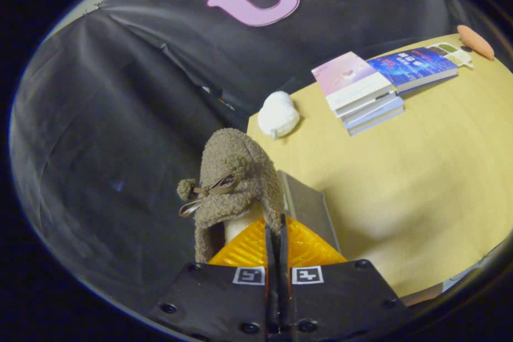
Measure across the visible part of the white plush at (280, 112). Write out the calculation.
True span ≈ 12.0 cm
Opposite edges: (258, 124), (294, 106)
Span in pixels = √((294 − 258)² + (124 − 106)²) = 40 px
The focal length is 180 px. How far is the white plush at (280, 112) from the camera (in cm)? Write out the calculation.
Distance = focal length × true span ÷ span in pixels = 180 × 12.0 ÷ 40 = 54.0 cm
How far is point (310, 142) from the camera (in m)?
0.484
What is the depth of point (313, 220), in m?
0.248
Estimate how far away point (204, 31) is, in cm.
54.5
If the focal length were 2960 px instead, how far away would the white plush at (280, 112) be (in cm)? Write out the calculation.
Distance = focal length × true span ÷ span in pixels = 2960 × 12.0 ÷ 40 = 888.0 cm
